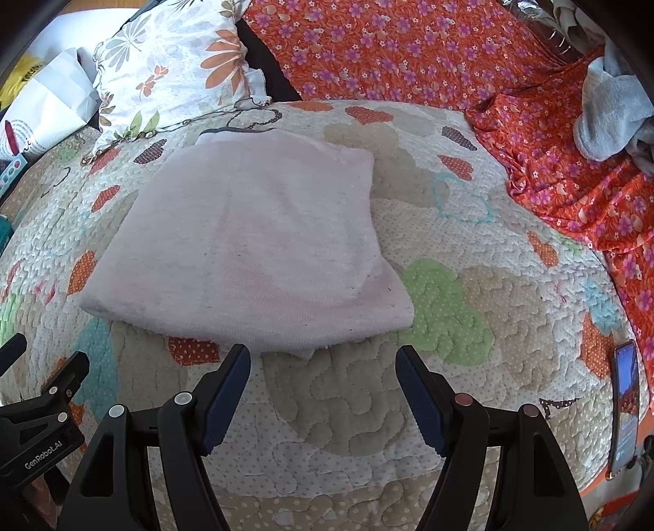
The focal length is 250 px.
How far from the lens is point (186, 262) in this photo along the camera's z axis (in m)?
0.14

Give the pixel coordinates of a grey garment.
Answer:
(613,119)

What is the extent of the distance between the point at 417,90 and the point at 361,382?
0.61 meters

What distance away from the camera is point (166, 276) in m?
0.14

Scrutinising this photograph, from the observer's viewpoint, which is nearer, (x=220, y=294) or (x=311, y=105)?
(x=220, y=294)

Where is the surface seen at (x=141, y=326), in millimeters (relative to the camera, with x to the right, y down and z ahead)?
(-117, 29, 130)

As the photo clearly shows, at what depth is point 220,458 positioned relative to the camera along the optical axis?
0.373 ft

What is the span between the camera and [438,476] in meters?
0.11

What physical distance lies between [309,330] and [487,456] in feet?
0.50

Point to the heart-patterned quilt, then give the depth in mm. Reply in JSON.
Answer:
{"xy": [469, 326], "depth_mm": 169}

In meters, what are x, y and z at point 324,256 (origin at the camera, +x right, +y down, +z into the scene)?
(0.001, -0.016, 0.163)

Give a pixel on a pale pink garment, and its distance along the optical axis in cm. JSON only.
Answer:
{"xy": [254, 241], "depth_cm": 15.8}

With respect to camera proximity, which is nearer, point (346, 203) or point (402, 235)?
point (346, 203)

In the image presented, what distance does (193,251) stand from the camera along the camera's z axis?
146mm

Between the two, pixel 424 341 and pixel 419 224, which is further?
pixel 419 224

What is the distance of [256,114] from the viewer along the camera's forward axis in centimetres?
36.9

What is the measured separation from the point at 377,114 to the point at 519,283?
368 millimetres

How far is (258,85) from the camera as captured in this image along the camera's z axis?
1.301 feet

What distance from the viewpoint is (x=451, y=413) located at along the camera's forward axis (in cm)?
6.4

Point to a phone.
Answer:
(625, 404)

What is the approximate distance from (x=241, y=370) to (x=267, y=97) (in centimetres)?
53.1

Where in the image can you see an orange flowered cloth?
[449, 53]
